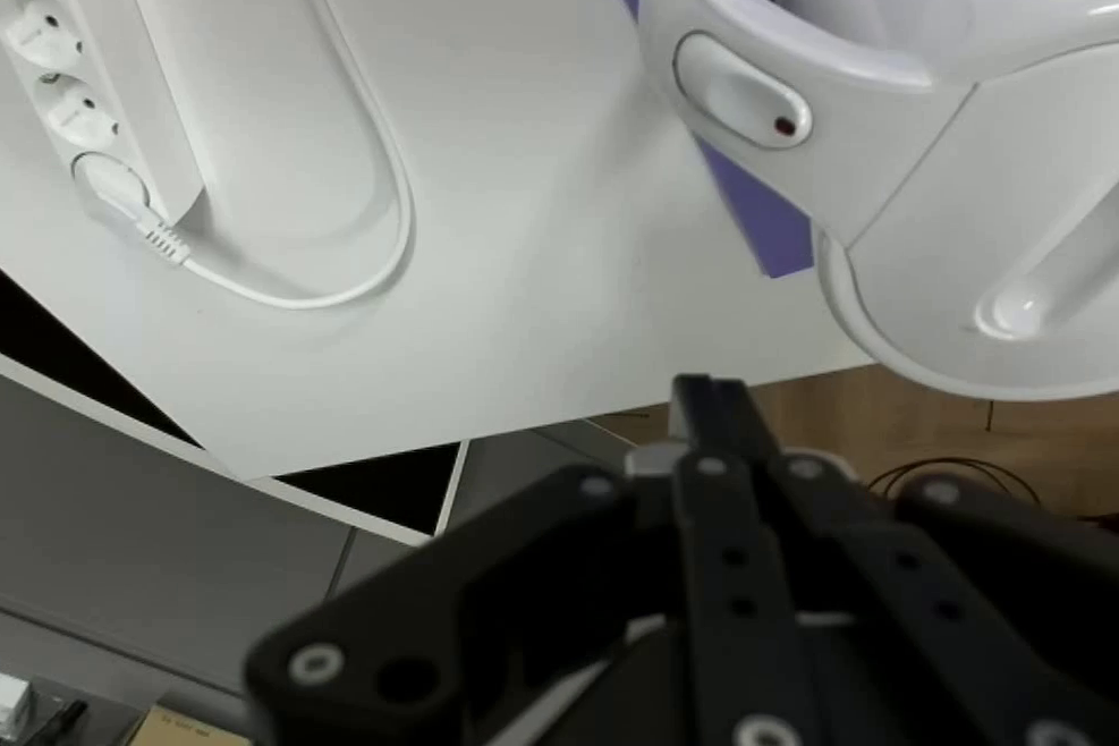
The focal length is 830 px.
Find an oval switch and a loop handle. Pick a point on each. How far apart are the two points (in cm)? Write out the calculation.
Oval switch: pixel (735, 87), depth ≈ 20.3 cm
Loop handle: pixel (668, 16), depth ≈ 21.3 cm
Gap across the image ≈ 2.6 cm
Depth gap = 21.3 − 20.3 = 1.0 cm
Distance = √(gap across the image² + depth gap²) = √(2.6² + 1.0²) = 2.8 cm
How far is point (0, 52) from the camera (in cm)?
42.5
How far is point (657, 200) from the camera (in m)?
0.430
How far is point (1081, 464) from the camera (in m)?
1.568
